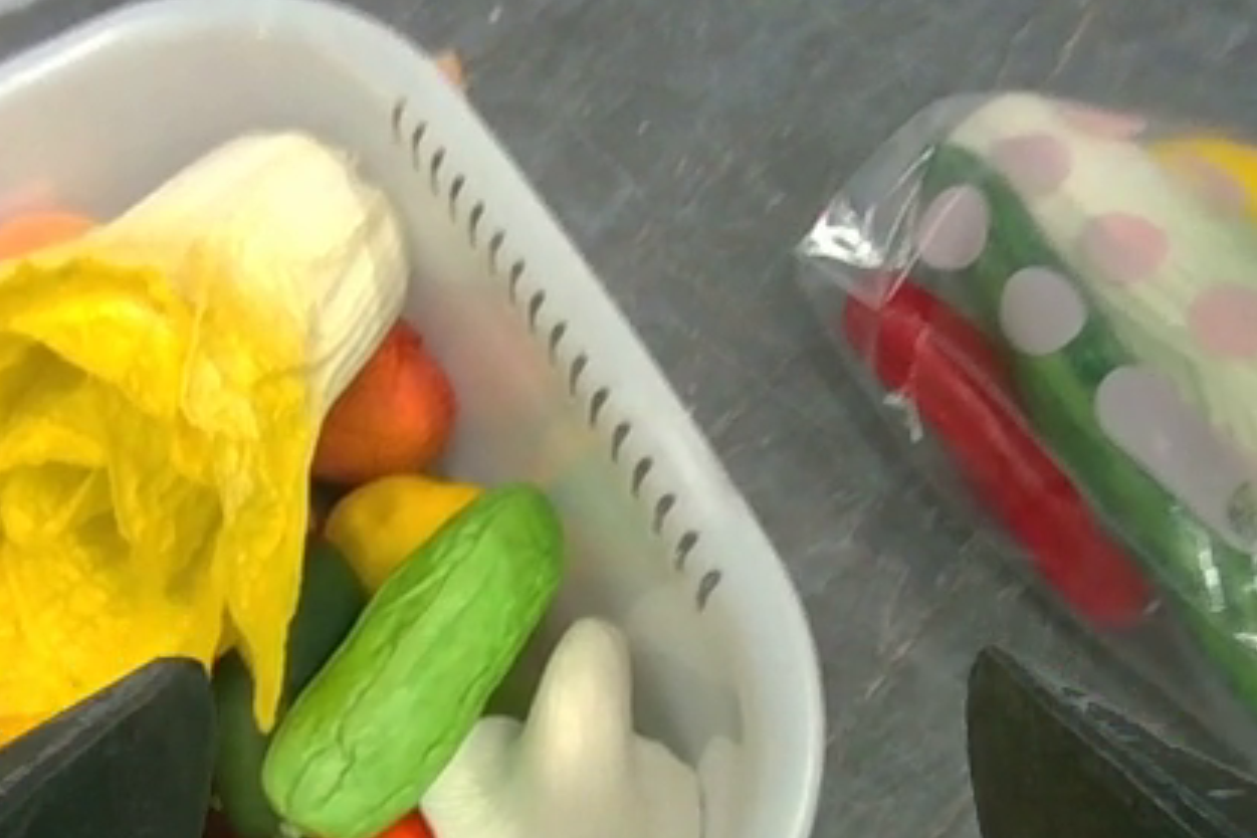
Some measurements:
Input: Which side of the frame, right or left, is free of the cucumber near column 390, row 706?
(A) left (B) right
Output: B
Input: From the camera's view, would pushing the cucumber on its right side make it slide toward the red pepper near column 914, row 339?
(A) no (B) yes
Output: A
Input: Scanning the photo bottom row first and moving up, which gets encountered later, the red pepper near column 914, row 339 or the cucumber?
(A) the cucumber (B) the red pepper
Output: B
